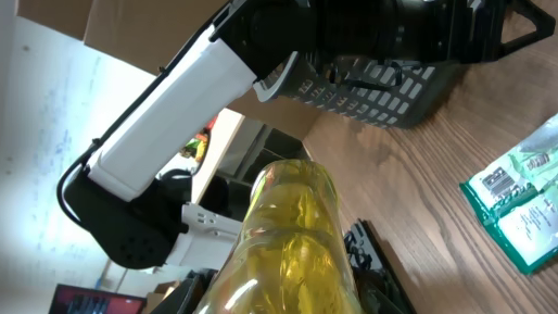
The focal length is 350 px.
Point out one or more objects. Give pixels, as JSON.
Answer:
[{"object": "bottle", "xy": [288, 261]}]

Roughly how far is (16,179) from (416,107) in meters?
2.867

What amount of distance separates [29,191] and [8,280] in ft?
3.304

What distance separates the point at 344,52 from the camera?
319 mm

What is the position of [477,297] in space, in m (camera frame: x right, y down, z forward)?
(0.248, 0.176, 0.433)

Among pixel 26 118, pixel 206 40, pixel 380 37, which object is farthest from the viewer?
pixel 26 118

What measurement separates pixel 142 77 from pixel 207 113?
220.9 cm

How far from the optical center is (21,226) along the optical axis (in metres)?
2.726

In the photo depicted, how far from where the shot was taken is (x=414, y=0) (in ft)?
1.054

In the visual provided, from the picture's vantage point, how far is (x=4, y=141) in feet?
7.698

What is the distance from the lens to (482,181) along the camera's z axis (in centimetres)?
46.2

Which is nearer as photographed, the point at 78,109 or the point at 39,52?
the point at 39,52

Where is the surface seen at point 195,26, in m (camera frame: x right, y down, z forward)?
(-0.187, -0.293, 0.800)

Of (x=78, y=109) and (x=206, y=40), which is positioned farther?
(x=78, y=109)

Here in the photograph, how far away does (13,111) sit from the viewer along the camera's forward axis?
2249 millimetres

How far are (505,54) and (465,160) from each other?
0.242m

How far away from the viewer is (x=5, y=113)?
2.246m

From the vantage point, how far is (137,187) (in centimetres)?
32.6
